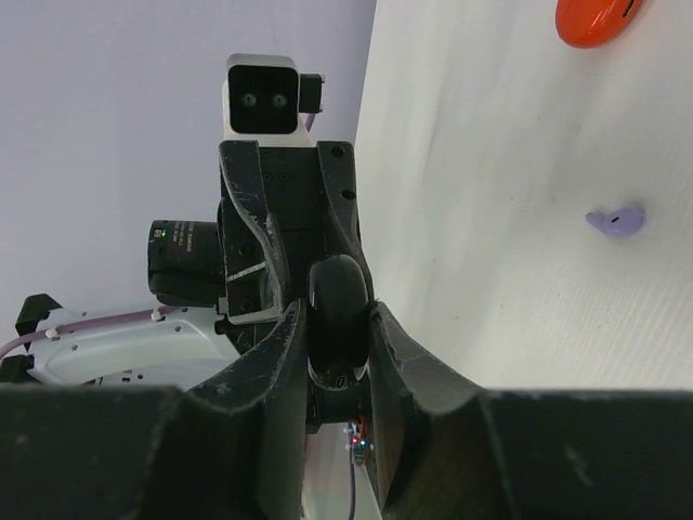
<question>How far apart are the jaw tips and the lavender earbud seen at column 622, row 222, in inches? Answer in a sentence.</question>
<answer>The lavender earbud seen at column 622, row 222 lies roughly 6 inches from the fingertips.</answer>
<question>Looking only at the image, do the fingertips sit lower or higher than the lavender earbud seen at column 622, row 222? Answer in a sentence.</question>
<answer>The fingertips are lower in the image.</answer>
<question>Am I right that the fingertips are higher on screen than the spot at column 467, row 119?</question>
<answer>No.</answer>
